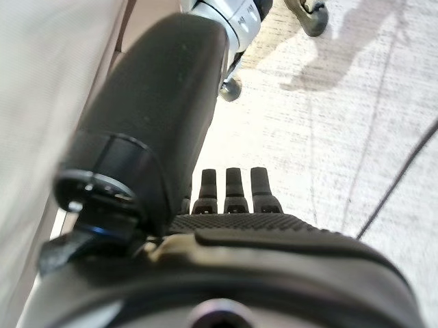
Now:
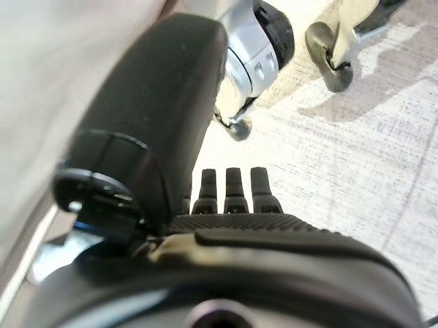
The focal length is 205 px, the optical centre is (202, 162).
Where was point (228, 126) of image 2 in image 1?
[221, 86]
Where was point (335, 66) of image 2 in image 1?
[309, 9]
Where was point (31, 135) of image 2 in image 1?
[37, 108]
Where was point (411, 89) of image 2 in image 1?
[384, 21]
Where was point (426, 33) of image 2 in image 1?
out of view
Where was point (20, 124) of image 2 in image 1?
[26, 97]
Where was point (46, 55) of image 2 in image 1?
[38, 23]
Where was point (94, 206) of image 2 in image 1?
on the gripper
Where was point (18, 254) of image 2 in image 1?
[44, 234]
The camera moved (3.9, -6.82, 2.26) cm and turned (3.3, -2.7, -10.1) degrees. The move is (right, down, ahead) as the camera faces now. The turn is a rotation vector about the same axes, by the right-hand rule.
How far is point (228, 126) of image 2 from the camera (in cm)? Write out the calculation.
Same point in image 1: (221, 86)
Lens distortion: small
Corrected for the turn = (221, 86) rotated by (-3.3, 2.7, 10.1) degrees = (242, 104)
Shift in y = 104 - 126 = -22 px
Pixels from centre = 104 - 162 = -58 px
Depth = (focal length * move down - pixels from centre * move ahead) / shift = (205 * (-6.82) - (-58) * 2.26) / (-22) = (-1398.1 - (-131.08)) / (-22) = -1267.02 / (-22) = 57.6 cm
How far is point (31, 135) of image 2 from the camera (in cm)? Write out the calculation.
Same point in image 1: (37, 108)
Lens distortion: small
Corrected for the turn = (37, 108) rotated by (-3.3, 2.7, 10.1) degrees = (65, 96)
Shift in y = 96 - 135 = -39 px
Pixels from centre = 96 - 162 = -66 px
Depth = (focal length * move down - pixels from centre * move ahead) / shift = (205 * (-6.82) - (-66) * 2.26) / (-39) = (-1398.1 - (-149.16)) / (-39) = -1248.94 / (-39) = 32.0 cm
